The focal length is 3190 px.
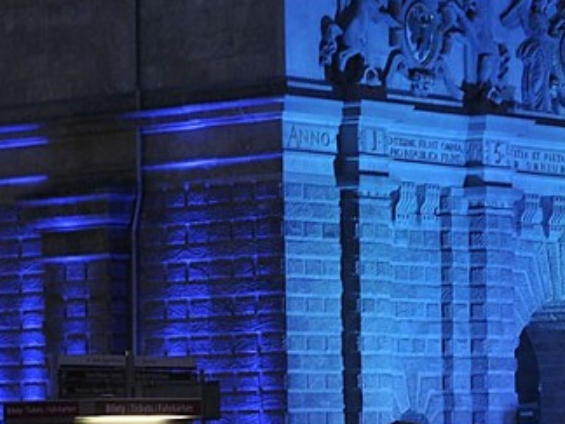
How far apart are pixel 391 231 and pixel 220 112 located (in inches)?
162

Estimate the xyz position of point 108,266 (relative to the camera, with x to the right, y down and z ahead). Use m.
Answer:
(-3.05, 0.95, 56.32)

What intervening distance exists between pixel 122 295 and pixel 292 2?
5969 millimetres

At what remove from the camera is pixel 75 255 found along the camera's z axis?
5687cm

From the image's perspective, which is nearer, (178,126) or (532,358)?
(178,126)

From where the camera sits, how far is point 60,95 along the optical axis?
190ft

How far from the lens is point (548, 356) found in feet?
211

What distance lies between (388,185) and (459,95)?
312 cm

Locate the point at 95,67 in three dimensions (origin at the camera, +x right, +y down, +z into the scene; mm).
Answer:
(-3374, -2606, 57571)

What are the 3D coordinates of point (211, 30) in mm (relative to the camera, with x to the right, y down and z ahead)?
(-1237, -3178, 55995)

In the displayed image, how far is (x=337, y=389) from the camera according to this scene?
2178 inches

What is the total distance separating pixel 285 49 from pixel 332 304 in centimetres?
451

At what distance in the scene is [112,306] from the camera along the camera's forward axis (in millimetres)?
56137

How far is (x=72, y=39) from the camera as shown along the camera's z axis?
57984 mm

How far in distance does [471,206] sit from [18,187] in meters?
8.35

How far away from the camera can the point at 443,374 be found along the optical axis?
58.1m

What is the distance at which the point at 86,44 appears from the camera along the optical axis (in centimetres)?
5779

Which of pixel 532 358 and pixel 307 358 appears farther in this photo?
pixel 532 358

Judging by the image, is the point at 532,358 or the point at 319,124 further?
the point at 532,358

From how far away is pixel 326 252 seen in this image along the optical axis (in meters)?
55.7

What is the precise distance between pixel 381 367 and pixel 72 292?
568 cm
